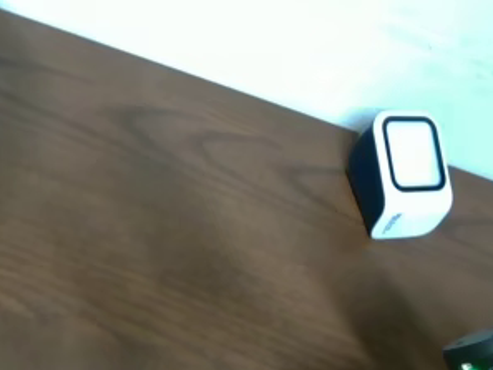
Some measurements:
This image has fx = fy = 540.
What's the minimum gripper opening that fits around the white barcode scanner?
A: 160 mm
B: 101 mm
B
What distance separates the white barcode scanner from the camera?
A: 564 mm
B: 2528 mm
C: 1194 mm
A
